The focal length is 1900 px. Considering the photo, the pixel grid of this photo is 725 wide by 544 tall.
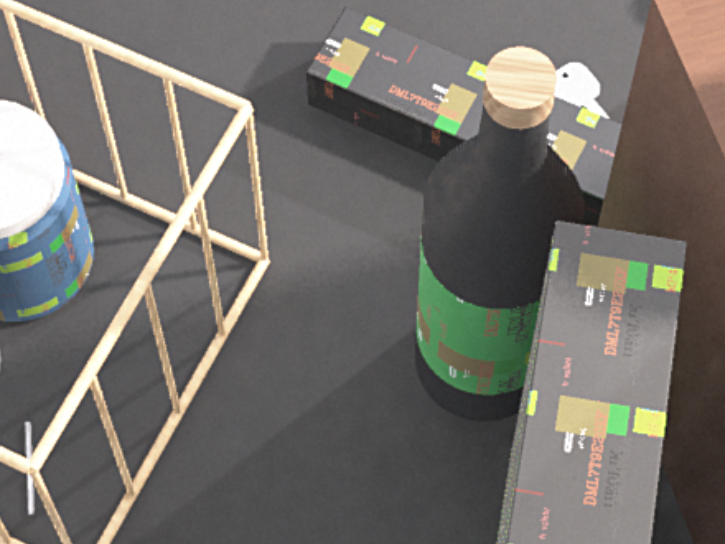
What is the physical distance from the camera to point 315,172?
1112 mm

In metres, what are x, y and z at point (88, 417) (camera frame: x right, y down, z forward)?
(-0.150, 0.080, 1.047)

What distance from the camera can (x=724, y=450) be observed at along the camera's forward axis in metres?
0.911

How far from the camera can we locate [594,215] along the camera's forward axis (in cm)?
108.0

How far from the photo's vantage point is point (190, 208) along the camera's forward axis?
0.903 meters

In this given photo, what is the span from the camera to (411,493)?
102.7 centimetres

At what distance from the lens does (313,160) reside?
1115 millimetres

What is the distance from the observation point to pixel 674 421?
38.75 inches

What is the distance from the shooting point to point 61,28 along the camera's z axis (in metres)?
0.946

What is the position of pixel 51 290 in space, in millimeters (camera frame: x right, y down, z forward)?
(-170, 10, 1047)

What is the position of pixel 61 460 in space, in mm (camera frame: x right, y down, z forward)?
(-163, 102, 1037)

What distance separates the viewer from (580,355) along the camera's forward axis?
755mm
